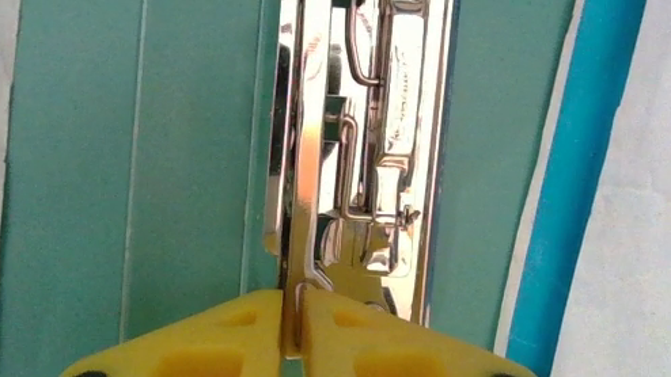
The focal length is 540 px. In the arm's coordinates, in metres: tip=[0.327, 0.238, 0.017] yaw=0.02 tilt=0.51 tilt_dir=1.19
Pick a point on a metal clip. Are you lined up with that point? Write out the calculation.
Metal clip: at (390, 72)
Going straight down, the gripper lands at: (295, 315)
Gap right in the image ≈ 0.017 m
Gap up in the image ≈ 0.044 m
Image right, in the arm's axes = (cos(yaw), sin(yaw)) = (cos(0.02), sin(0.02)) = (1.000, 0.020)
Image up, in the arm's axes = (-sin(yaw), cos(yaw)) = (-0.020, 1.000)
Move = gap right × image right + gap up × image up = 0.017 × (1.000, 0.020) + 0.044 × (-0.020, 1.000) = (0.016, 0.044) m
New position = tip + move = (0.327, 0.238) + (0.016, 0.044) = (0.343, 0.282) m
Length of the move = √(0.016² + 0.044²) = 0.047 m
Lined up (within 0.02 m)? 0.047 ≥ 0.02, so no
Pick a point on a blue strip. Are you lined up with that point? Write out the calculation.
Blue strip: at (598, 72)
Going straight down, the gripper lands at: (295, 315)
Gap right in the image ≈ 0.063 m
Gap up in the image ≈ 0.045 m
Image right, in the arm's axes = (cos(yaw), sin(yaw)) = (cos(0.02), sin(0.02)) = (1.000, 0.020)
Image up, in the arm's axes = (-sin(yaw), cos(yaw)) = (-0.020, 1.000)
Move = gap right × image right + gap up × image up = 0.063 × (1.000, 0.020) + 0.045 × (-0.020, 1.000) = (0.062, 0.046) m
New position = tip + move = (0.327, 0.238) + (0.062, 0.046) = (0.389, 0.284) m
Length of the move = √(0.062² + 0.046²) = 0.077 m
Lined up (within 0.02 m)? 0.077 ≥ 0.02, so no
